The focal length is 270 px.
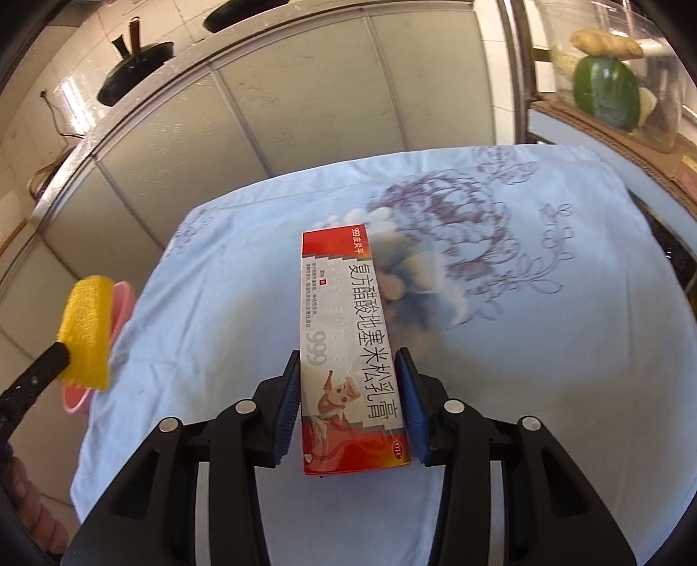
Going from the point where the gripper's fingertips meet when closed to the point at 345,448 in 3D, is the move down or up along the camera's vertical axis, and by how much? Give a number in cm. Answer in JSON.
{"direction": "down", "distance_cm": 2.4}

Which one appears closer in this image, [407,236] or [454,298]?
[454,298]

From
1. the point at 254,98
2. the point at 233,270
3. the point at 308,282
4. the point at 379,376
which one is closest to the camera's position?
the point at 379,376

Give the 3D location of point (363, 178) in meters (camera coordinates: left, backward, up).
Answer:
(-0.013, -0.234, 0.100)

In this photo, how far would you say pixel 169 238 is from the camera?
64.9 centimetres

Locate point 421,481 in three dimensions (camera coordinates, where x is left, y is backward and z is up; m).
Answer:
(-0.031, -0.091, -0.084)

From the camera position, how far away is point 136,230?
58.4 centimetres

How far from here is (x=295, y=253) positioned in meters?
0.209

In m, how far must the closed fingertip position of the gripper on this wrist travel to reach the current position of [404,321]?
0.038

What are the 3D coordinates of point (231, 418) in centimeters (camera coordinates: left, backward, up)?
(3.6, -6.9, -4.0)

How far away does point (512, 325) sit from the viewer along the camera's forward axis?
0.122m

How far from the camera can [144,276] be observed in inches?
27.08

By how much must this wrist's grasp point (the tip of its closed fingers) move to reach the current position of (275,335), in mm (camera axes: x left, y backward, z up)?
(49, -38, 5)

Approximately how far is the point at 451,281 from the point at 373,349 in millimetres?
71

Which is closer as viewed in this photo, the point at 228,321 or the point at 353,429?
the point at 353,429

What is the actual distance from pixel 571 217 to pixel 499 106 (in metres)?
0.826

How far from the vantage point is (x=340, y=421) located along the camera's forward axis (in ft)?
0.310

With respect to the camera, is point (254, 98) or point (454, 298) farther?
point (254, 98)

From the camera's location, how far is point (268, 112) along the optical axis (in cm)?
53.1

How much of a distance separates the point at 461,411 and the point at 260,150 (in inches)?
27.50

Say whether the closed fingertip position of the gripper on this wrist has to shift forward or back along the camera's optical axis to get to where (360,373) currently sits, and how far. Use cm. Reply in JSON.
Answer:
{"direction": "back", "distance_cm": 2.3}

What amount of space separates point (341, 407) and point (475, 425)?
5.2 centimetres

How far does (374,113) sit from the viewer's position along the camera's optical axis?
24.21 inches

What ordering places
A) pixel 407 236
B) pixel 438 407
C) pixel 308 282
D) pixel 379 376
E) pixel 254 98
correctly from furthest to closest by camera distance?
pixel 254 98
pixel 407 236
pixel 308 282
pixel 379 376
pixel 438 407

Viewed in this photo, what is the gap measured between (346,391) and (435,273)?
9.3cm

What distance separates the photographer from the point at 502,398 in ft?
0.331

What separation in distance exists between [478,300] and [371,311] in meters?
0.064
